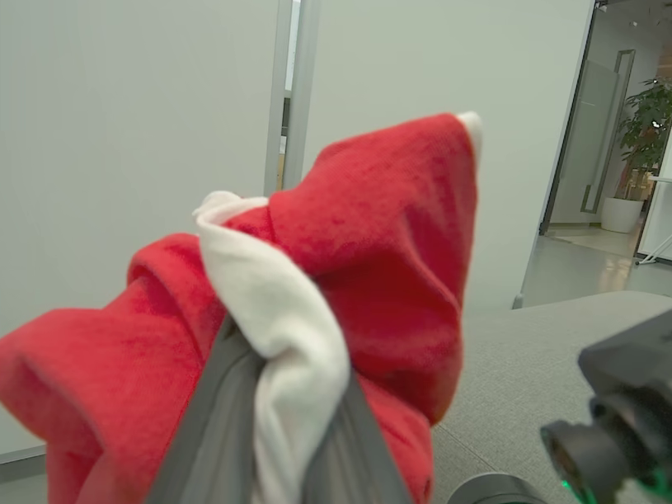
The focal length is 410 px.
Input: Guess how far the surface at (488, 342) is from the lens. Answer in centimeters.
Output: That's 70 centimeters.
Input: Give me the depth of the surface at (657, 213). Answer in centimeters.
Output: The camera is 333 centimeters from the surface at (657, 213).
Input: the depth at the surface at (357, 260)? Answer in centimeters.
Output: Somewhere near 8 centimeters.
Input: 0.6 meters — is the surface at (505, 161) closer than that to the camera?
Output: No.
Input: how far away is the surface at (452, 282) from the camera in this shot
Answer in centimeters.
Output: It's about 9 centimeters away.
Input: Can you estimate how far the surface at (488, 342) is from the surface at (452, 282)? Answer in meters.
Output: I get 0.66 meters.
